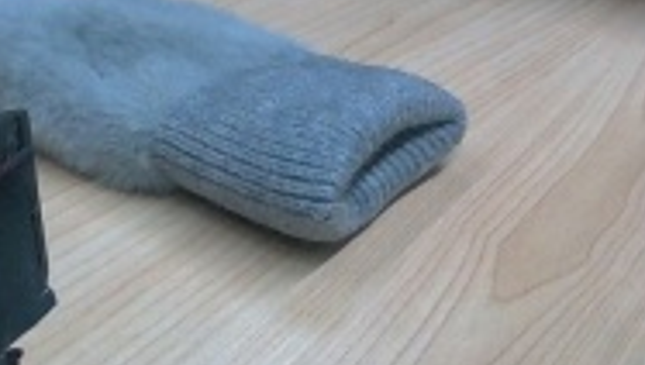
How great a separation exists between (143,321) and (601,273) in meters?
0.121

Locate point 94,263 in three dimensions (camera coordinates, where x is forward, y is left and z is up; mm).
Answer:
(205, 61, -21)

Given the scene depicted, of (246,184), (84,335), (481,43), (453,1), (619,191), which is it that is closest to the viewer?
(84,335)

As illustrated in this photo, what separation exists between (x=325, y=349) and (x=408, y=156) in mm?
72

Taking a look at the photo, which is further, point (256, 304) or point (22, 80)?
point (22, 80)

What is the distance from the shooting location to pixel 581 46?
33.9 centimetres

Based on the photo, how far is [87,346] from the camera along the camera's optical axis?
180 millimetres

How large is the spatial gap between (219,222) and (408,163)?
0.194ft

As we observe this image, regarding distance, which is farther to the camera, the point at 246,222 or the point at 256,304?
the point at 246,222

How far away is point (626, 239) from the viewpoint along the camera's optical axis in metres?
0.216

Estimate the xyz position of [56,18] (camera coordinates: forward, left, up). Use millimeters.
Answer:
(263, 94, 58)

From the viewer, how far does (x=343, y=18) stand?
14.16 inches

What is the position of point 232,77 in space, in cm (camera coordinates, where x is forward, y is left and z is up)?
(23.9, 2.9, 3.4)

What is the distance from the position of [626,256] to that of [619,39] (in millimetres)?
171

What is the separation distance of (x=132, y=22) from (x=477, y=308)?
0.157 metres

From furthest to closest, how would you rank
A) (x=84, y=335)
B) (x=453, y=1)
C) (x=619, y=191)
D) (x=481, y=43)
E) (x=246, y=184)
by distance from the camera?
(x=453, y=1) > (x=481, y=43) > (x=619, y=191) > (x=246, y=184) > (x=84, y=335)

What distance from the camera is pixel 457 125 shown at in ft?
0.775

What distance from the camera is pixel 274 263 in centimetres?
20.6

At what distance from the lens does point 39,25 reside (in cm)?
25.9

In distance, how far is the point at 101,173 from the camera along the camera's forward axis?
0.233 m

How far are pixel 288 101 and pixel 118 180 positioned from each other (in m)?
0.058

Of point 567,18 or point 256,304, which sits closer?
point 256,304

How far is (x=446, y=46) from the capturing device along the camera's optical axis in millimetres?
335
